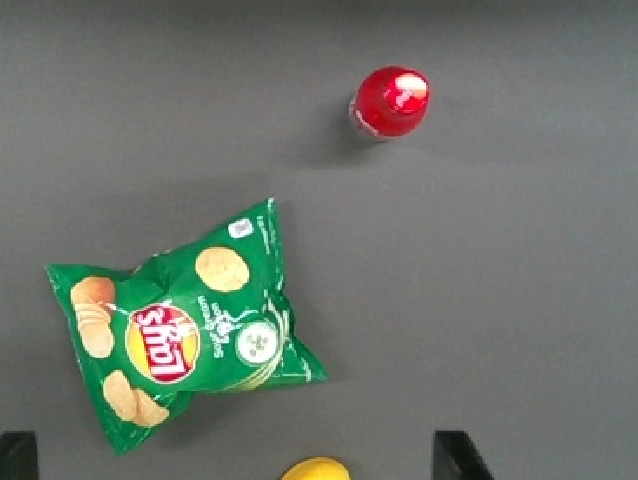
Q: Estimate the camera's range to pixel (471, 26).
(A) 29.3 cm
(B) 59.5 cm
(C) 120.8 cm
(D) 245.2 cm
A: (B) 59.5 cm
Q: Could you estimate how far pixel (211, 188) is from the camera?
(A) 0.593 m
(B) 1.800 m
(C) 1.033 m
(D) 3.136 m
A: (A) 0.593 m
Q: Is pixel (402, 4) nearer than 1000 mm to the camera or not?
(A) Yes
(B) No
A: (A) Yes
